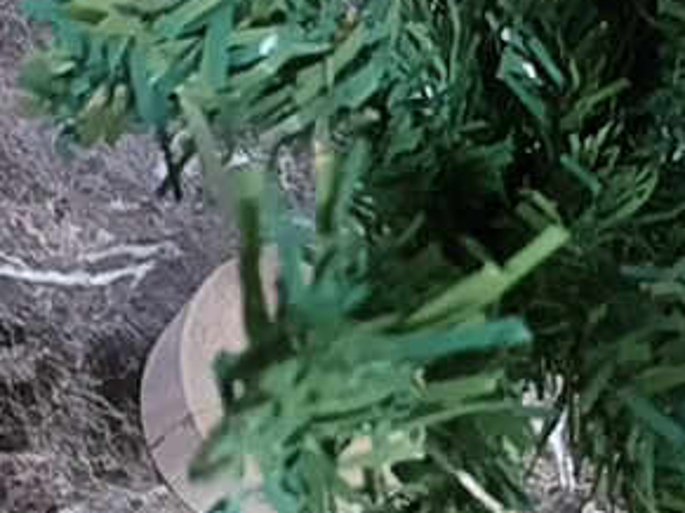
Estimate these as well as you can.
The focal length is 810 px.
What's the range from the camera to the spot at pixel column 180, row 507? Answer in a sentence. The z-distance from the camera to the spot at pixel column 180, row 507 is 27.0 centimeters.
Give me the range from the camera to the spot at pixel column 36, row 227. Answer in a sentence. From the viewpoint of this photo, the spot at pixel column 36, row 227 is 28.8 centimeters away.
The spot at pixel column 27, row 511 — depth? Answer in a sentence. From the lens, the spot at pixel column 27, row 511 is about 24.4 centimeters away.
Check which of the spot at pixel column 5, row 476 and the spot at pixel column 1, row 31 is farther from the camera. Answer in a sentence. Measured from the camera, the farther of the spot at pixel column 5, row 476 and the spot at pixel column 1, row 31 is the spot at pixel column 1, row 31.
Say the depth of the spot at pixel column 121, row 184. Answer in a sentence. The distance between the lens and the spot at pixel column 121, row 184 is 31.3 centimeters.
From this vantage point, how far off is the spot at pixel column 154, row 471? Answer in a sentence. The estimated depth of the spot at pixel column 154, row 471 from the camera is 27.1 centimeters.
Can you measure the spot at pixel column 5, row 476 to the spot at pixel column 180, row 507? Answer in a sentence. The real-world distance between the spot at pixel column 5, row 476 and the spot at pixel column 180, row 507 is approximately 6.2 centimeters.
